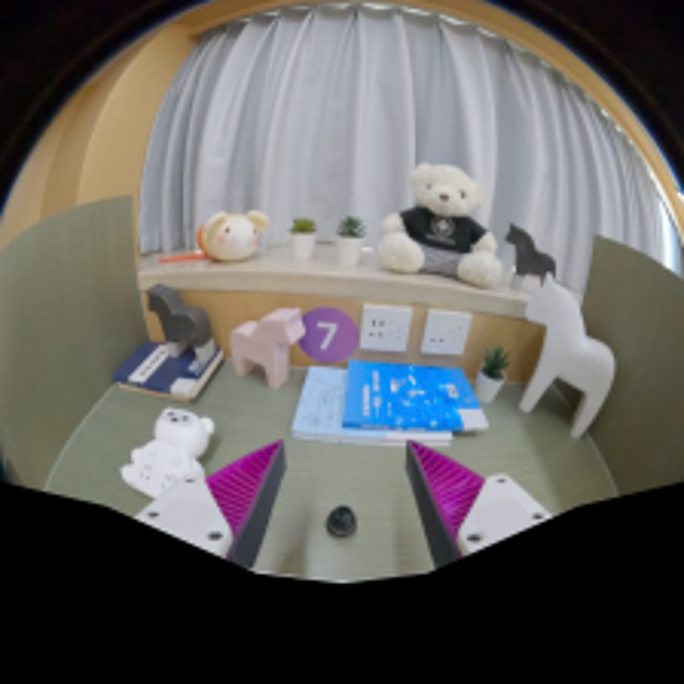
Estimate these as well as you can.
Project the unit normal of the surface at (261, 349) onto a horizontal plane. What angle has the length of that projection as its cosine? roughly 3°
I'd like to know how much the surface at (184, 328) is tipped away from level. roughly 88°
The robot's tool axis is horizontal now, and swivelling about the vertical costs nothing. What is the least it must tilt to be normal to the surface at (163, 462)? roughly 79°
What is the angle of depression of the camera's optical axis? roughly 28°
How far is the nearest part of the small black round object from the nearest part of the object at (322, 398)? roughly 14.1 cm
